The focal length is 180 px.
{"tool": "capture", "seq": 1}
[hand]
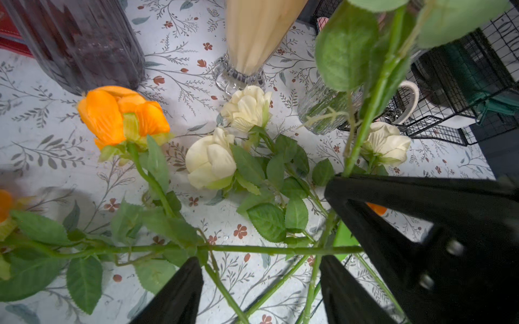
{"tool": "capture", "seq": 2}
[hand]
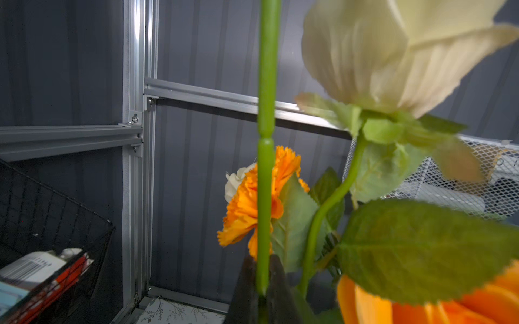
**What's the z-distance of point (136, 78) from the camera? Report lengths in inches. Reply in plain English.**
13.6 in, roughly.

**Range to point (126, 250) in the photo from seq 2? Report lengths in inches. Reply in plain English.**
The camera is 16.7 in from point (126, 250) in the photo from seq 2.

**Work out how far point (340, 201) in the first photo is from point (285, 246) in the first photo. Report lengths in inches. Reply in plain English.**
It comes to 5.7 in.

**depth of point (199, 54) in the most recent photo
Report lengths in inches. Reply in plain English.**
13.8 in or so.

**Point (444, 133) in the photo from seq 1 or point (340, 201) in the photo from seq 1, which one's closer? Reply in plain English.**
I'd say point (340, 201) in the photo from seq 1.

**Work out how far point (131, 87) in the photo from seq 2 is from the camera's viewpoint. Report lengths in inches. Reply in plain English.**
It's 13.7 in away.

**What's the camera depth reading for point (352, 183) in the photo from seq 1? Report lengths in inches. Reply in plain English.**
That's 4.3 in.

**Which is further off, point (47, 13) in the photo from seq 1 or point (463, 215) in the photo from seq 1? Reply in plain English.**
I'd go with point (47, 13) in the photo from seq 1.

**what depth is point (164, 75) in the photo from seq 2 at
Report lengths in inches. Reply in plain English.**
The depth is 14.3 in.

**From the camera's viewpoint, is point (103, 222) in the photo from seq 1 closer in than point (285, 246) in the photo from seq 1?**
yes

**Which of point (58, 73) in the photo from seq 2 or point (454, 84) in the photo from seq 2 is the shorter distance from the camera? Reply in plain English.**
Should be point (454, 84) in the photo from seq 2.

